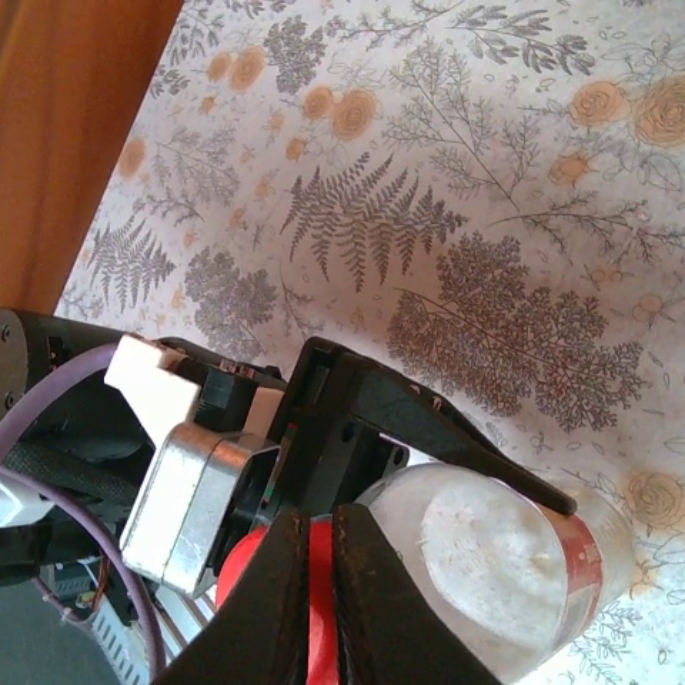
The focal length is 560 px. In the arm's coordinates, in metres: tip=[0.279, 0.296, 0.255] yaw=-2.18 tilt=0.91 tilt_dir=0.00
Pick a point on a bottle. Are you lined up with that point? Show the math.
Bottle: at (495, 571)
Where the gripper would land if it went straight down: (520, 506)
Error right in the picture ≈ -0.008 m
Error up in the picture ≈ -0.020 m
Picture right, in the arm's axes = (cos(yaw), sin(yaw)) = (cos(-2.18), sin(-2.18)) = (-0.572, -0.820)
Picture up, in the arm's axes = (-sin(yaw), cos(yaw)) = (0.820, -0.572)
Move = error right * picture right + error up * picture up = -0.008 * (-0.572, -0.820) + (-0.020) * (0.820, -0.572) = (-0.012, 0.018) m
Target = tip + move = (0.279, 0.296) + (-0.012, 0.018) = (0.267, 0.314) m
Length of the move = sqrt((-0.012)^2 + 0.018^2) = 0.022 m
Lined up (within 0.02 m)? 0.022 >= 0.02, so no
